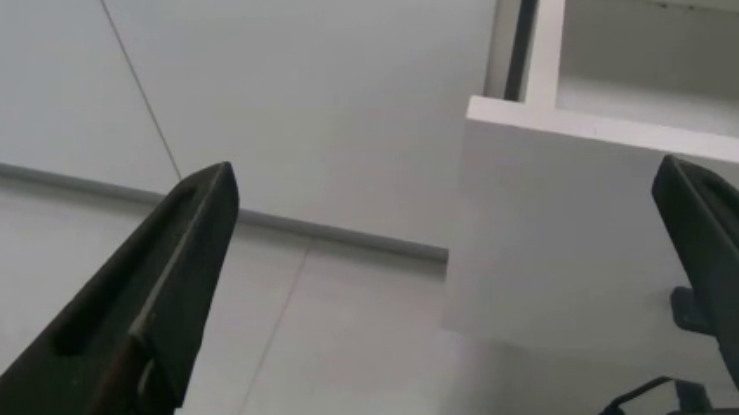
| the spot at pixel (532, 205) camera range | 29.9 centimeters |
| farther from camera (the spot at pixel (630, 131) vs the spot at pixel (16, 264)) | the spot at pixel (16, 264) |
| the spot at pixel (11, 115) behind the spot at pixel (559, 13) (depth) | 35.1 centimeters |
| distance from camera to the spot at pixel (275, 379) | 76.7 centimeters |
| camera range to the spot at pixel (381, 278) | 84.9 centimeters |
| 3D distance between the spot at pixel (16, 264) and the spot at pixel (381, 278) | 55.1 centimeters |
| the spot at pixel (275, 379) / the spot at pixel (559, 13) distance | 58.1 centimeters |
